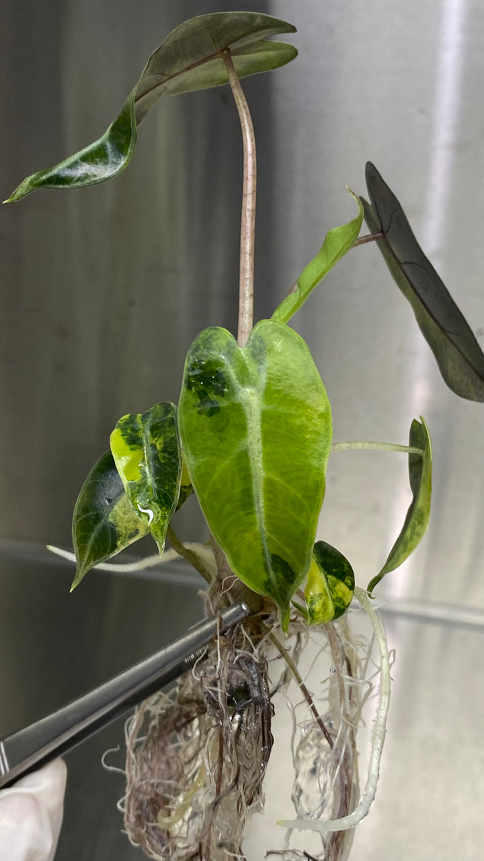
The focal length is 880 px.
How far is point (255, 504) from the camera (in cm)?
17.1
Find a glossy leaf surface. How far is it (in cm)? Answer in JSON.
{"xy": [258, 452], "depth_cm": 16.8}
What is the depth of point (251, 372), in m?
0.167
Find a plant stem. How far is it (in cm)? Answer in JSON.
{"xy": [245, 209], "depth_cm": 21.8}
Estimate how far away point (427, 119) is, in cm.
29.8
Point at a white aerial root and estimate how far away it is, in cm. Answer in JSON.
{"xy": [376, 738], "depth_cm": 20.5}
